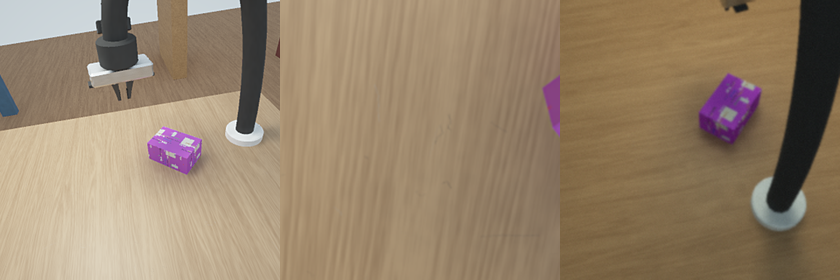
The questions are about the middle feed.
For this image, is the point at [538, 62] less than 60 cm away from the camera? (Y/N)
Y
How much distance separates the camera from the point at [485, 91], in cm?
29.7 cm
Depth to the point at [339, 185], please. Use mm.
315 mm
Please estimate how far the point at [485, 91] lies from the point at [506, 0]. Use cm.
3.6 cm
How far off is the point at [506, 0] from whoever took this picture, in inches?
11.2 in
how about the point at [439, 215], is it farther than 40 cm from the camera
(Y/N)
N
